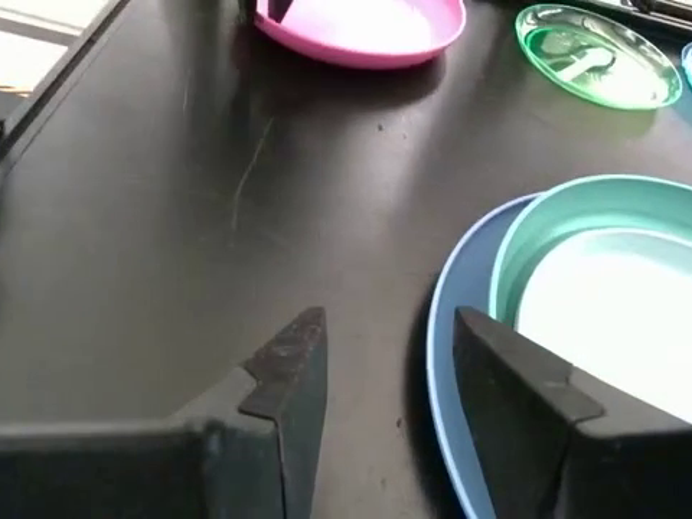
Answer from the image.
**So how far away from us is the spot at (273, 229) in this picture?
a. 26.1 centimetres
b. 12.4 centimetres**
a

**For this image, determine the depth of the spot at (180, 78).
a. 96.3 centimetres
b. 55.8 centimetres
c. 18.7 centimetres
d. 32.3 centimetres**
d

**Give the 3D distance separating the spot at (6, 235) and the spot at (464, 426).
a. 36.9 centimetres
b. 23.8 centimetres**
b

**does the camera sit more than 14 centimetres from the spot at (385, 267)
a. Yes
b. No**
a

